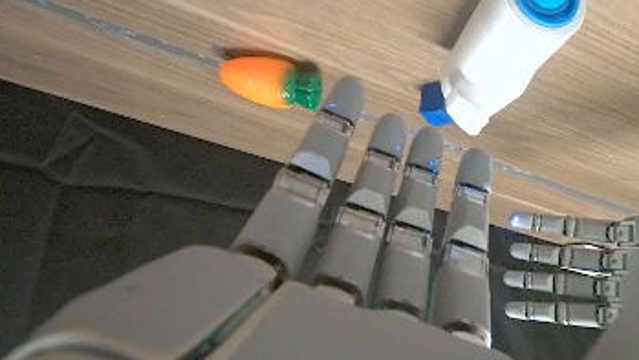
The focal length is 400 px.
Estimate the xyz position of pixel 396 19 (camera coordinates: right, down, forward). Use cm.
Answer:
(5.6, -10.4, 28.9)

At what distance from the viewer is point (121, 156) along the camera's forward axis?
626 mm

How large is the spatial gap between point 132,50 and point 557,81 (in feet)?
1.24

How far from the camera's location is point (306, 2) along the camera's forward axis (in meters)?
0.30

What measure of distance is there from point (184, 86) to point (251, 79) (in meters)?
0.14

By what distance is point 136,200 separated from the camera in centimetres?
61.5

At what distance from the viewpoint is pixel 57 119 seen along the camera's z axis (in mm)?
624

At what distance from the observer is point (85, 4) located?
0.38 metres

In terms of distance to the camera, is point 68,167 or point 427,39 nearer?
point 427,39

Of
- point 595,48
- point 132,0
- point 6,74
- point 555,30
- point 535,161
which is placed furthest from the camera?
point 6,74

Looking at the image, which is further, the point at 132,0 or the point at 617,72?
the point at 132,0

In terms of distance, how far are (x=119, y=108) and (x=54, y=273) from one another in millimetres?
205

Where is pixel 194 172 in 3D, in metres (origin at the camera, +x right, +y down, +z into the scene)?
(-0.169, -0.007, 0.639)

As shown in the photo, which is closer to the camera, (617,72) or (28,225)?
(617,72)

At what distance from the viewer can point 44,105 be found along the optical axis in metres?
0.63

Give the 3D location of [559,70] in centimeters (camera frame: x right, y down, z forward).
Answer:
(18.2, -7.8, 28.4)

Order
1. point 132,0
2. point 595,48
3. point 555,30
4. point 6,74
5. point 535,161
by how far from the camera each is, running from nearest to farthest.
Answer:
point 555,30 < point 595,48 < point 132,0 < point 535,161 < point 6,74

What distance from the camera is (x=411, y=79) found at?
0.35m

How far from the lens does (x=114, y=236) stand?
0.60 metres

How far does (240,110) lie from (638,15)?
1.322 feet

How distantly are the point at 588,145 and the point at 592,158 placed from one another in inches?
1.33

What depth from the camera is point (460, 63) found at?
0.24 metres

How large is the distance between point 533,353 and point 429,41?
0.63 m
